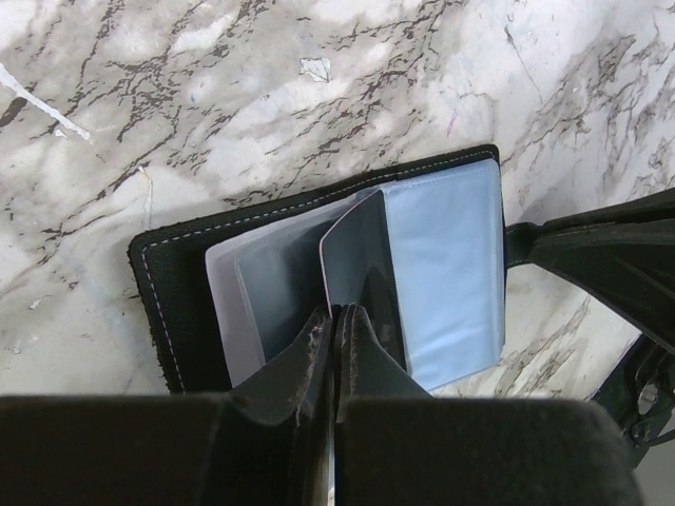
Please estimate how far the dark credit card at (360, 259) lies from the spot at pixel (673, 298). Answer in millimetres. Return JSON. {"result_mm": 131}
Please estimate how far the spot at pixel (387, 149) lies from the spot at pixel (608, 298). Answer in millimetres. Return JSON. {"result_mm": 120}
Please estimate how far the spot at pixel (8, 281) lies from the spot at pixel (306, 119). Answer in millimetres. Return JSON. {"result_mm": 96}
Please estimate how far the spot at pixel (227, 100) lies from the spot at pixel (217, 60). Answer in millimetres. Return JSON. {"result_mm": 11}
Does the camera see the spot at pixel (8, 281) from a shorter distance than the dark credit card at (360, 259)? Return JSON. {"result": true}
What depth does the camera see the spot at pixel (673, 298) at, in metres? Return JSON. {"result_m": 0.178}
